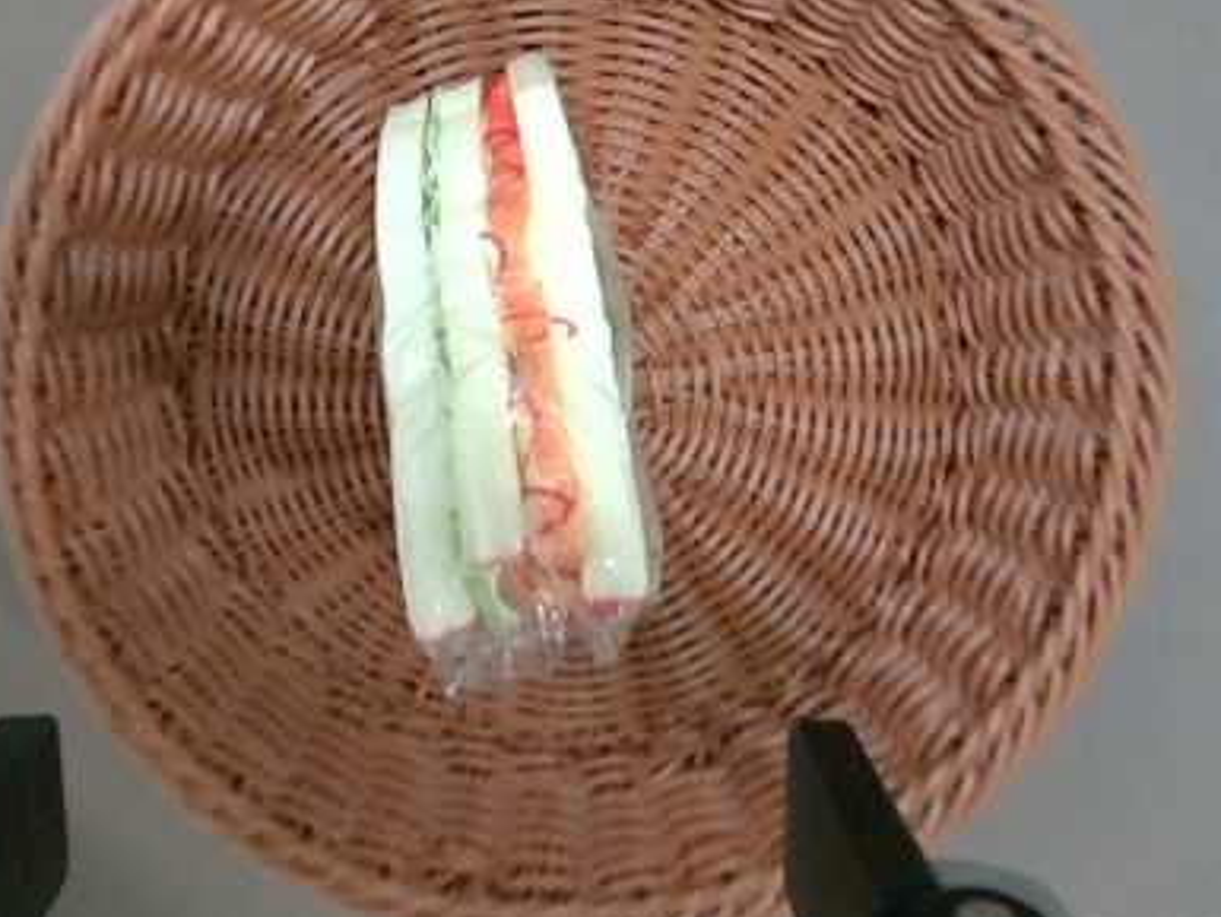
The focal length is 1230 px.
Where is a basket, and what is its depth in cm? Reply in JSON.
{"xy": [895, 201], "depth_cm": 33.4}
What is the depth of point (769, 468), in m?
0.344
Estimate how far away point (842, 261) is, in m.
0.338
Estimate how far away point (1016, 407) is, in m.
0.322
